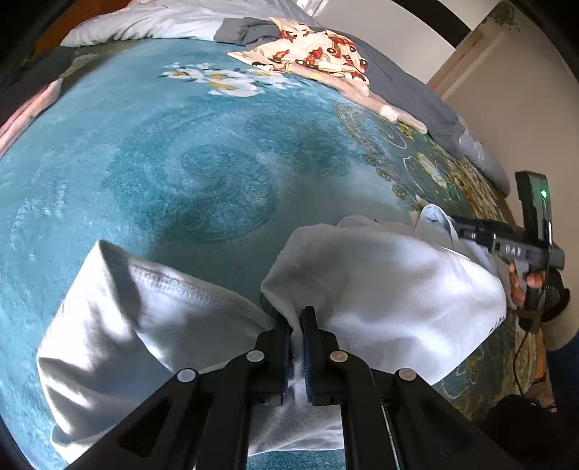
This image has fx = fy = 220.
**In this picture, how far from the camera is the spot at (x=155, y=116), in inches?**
6.4in

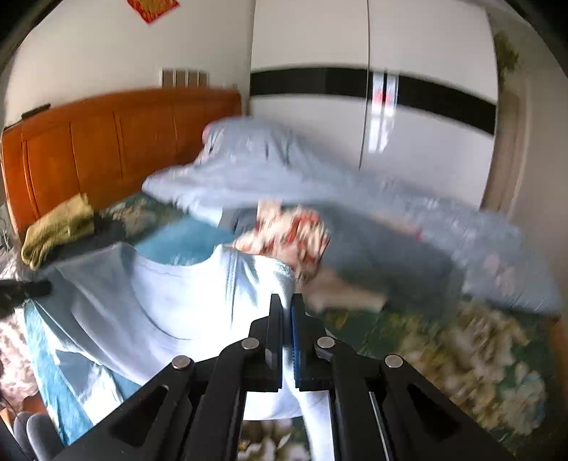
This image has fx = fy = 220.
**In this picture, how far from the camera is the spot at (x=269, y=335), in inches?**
3.2in

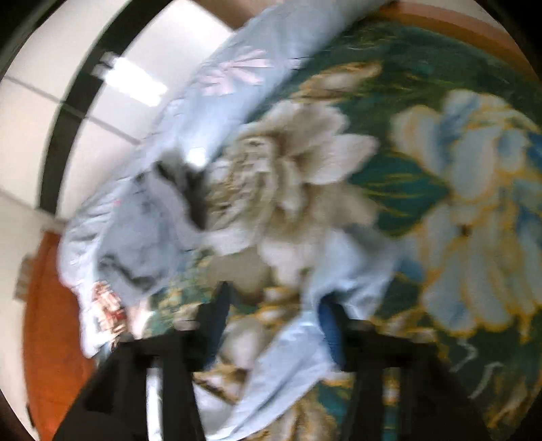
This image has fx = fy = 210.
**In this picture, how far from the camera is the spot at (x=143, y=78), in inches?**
35.2in

